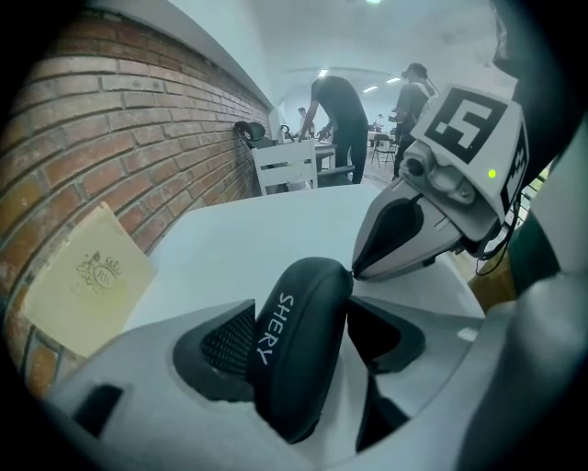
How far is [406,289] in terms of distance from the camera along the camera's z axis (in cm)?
14.7

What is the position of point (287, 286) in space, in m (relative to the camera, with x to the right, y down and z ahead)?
(-0.008, 0.041, 0.101)

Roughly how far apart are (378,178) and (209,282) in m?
2.967

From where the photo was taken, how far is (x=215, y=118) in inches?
21.89

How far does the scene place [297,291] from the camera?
97 millimetres

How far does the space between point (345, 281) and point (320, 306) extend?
0.031 meters

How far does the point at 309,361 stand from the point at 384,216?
0.145m

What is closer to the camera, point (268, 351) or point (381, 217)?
point (268, 351)

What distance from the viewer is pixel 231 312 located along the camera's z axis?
0.218ft

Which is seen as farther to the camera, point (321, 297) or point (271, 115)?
point (271, 115)

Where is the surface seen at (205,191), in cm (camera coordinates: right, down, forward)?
(-38.9, -17.4, 51.1)

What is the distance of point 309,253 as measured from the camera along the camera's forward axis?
21.1 centimetres

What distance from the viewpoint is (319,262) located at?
0.112 m

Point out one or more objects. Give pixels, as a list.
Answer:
- glasses case [302, 294]

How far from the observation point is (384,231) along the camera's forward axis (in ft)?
0.450

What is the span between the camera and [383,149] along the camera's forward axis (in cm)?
297.6

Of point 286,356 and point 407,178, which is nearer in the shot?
point 286,356

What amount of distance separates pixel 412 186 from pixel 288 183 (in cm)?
55.1
